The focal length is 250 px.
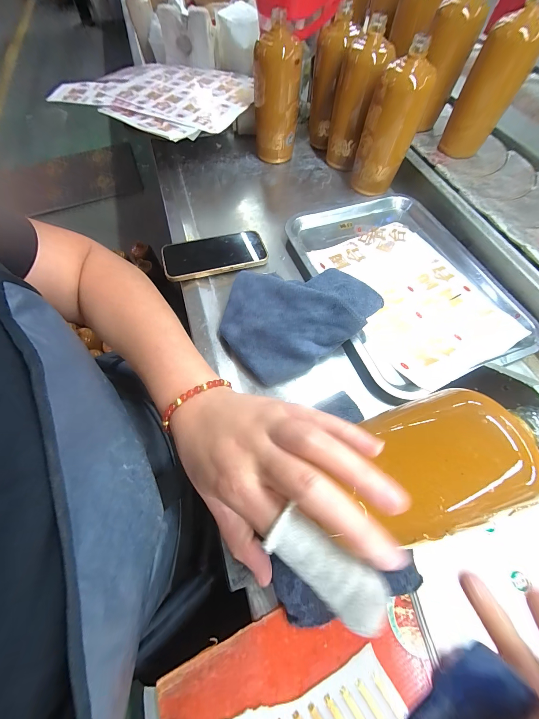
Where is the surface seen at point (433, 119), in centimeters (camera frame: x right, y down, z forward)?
(35.9, -52.5, 55.6)

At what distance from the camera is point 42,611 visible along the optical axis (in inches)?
4.62

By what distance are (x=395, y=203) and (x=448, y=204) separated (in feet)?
0.284

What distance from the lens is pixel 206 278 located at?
392 millimetres

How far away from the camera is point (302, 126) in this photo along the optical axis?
652 millimetres

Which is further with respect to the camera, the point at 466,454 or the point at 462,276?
the point at 462,276

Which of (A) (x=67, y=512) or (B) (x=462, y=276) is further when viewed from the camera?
(B) (x=462, y=276)

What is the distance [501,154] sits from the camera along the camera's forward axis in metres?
0.519

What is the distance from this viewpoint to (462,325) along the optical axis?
1.204 ft

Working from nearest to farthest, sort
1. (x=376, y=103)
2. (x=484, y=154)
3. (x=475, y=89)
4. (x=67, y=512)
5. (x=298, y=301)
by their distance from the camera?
1. (x=67, y=512)
2. (x=298, y=301)
3. (x=376, y=103)
4. (x=475, y=89)
5. (x=484, y=154)

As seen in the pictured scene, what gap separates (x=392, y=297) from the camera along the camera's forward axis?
386mm

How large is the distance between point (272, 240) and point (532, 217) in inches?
17.58

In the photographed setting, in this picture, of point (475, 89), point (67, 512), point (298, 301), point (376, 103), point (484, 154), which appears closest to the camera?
point (67, 512)

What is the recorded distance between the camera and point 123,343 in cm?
24.4

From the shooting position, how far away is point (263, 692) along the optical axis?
0.643 feet

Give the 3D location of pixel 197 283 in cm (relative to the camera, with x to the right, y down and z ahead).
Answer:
(-11.0, -11.5, 38.8)

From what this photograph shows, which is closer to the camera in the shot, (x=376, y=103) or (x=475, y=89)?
(x=376, y=103)

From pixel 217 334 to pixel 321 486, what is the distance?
26.3 centimetres

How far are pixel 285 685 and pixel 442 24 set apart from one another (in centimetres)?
91.1

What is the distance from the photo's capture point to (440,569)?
0.229m

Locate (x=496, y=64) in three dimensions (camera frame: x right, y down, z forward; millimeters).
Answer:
(375, -487, 420)

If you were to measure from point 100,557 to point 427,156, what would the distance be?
2.494 ft

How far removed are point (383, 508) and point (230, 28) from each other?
91.6 cm
